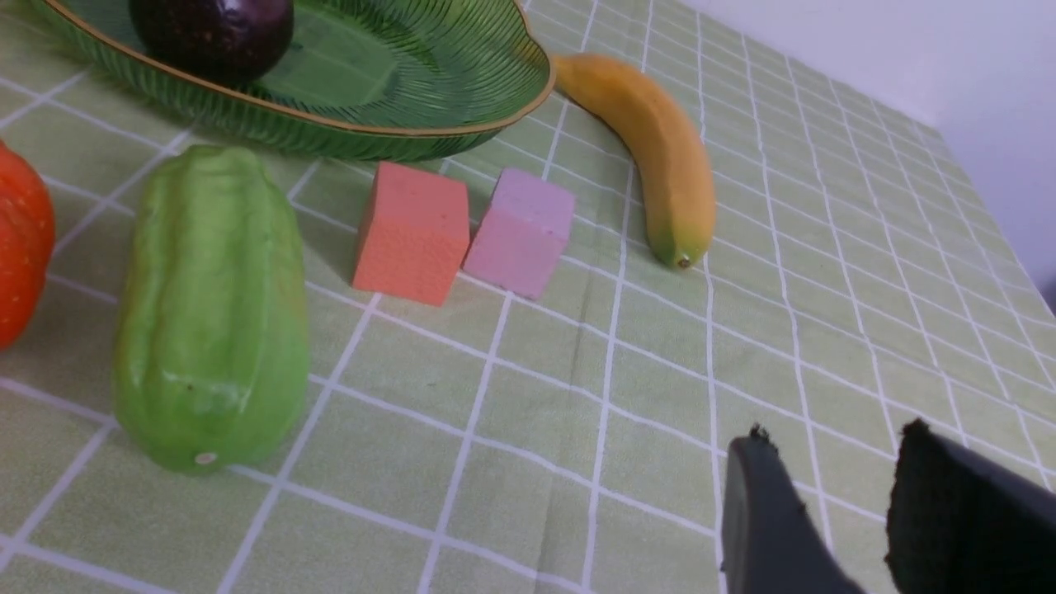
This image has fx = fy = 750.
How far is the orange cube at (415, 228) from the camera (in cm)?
28.7
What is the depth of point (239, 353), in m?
0.190
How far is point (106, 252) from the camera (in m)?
0.249
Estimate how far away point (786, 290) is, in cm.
40.2
